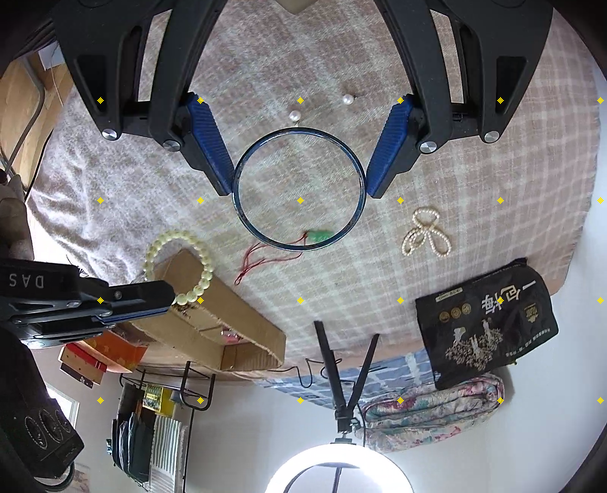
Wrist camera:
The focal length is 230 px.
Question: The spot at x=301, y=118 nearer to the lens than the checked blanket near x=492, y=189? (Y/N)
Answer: Y

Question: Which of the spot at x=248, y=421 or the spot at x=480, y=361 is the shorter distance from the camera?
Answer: Of the spot at x=248, y=421 and the spot at x=480, y=361, nearest the camera position is the spot at x=480, y=361.

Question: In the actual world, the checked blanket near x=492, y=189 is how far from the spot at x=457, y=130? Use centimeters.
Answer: The direct distance between the checked blanket near x=492, y=189 and the spot at x=457, y=130 works out to 20.4 centimetres.

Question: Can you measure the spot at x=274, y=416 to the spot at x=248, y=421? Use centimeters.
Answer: The vector from the spot at x=274, y=416 to the spot at x=248, y=421 has a length of 27.1 centimetres.

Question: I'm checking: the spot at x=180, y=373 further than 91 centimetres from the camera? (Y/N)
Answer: Y

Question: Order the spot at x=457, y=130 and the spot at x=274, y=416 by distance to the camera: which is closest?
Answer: Between the spot at x=457, y=130 and the spot at x=274, y=416, the lens is nearest to the spot at x=457, y=130.

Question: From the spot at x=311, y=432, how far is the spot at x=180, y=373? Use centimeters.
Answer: A straight line from the spot at x=311, y=432 to the spot at x=180, y=373 would be 141.4 centimetres long.

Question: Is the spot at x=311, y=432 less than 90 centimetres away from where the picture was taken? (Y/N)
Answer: N

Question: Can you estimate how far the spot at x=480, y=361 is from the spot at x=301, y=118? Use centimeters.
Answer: The actual distance between the spot at x=301, y=118 and the spot at x=480, y=361 is close to 36.6 centimetres.

